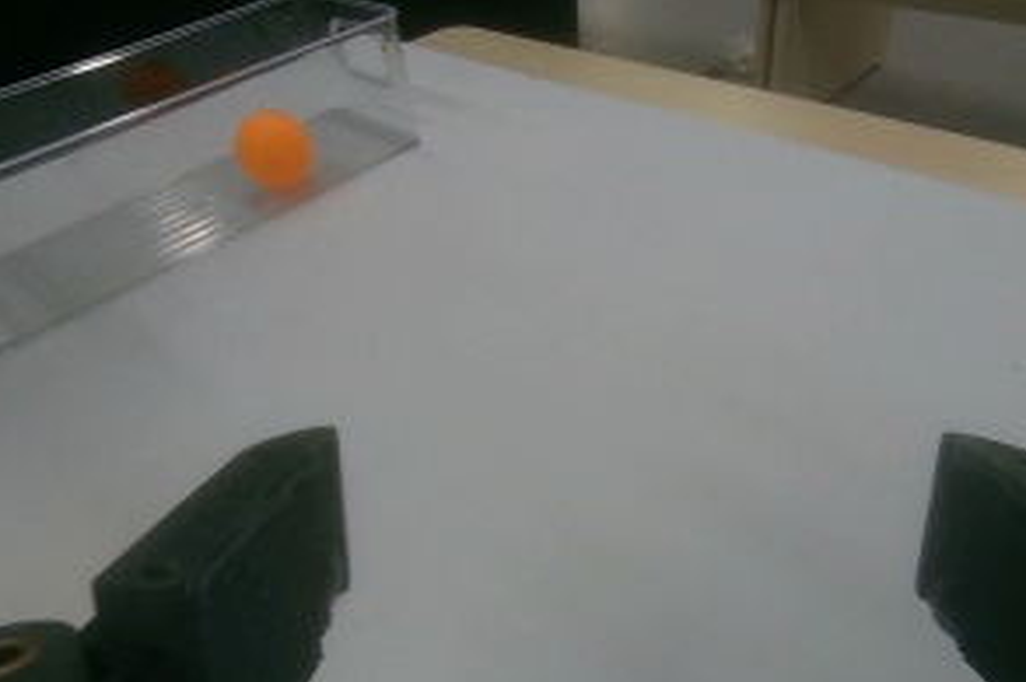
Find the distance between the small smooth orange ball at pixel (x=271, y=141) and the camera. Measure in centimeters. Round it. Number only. 39
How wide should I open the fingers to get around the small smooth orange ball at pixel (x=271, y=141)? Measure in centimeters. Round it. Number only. 4
